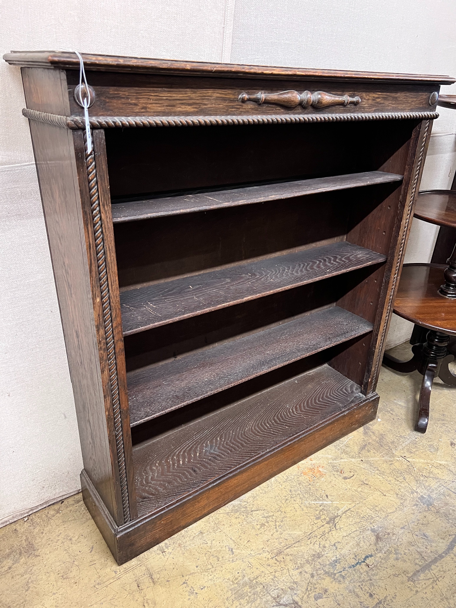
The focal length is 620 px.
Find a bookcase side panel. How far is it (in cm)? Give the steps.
Pixel: (70, 271)
Endpoints: (40, 71), (113, 515)
Apparent span = sqrt((113 - 40)^2 + (515 - 71)^2) = 450 px
Physical span: about 101.1 cm
Distance from the camera = focal length * physical span / apparent span = 620 * 101.1 / 450 = 139.3 cm
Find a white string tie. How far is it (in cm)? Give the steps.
Pixel: (85, 100)
Endpoints: (76, 50), (90, 151)
Apparent span = sqrt((90 - 76)^2 + (151 - 50)^2) = 102 px
Physical span: about 18.7 cm
Distance from the camera = focal length * physical span / apparent span = 620 * 18.7 / 102 = 113.7 cm
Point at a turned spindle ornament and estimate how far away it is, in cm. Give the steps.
Pixel: (301, 99)
Endpoints: (239, 98), (360, 100)
Apparent span = sqrt((360 - 239)^2 + (100 - 98)^2) = 121 px
Physical span: about 27.5 cm
Distance from the camera = focal length * physical span / apparent span = 620 * 27.5 / 121 = 140.9 cm
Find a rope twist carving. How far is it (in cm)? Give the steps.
Pixel: (213, 120)
Endpoints: (28, 117), (435, 117)
Apparent span = 435 - 28 = 407 px
Physical span: about 84.6 cm
Distance from the camera = focal length * physical span / apparent span = 620 * 84.6 / 407 = 128.9 cm
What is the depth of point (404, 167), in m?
1.768
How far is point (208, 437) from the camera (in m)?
1.935
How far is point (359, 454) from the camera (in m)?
2.059
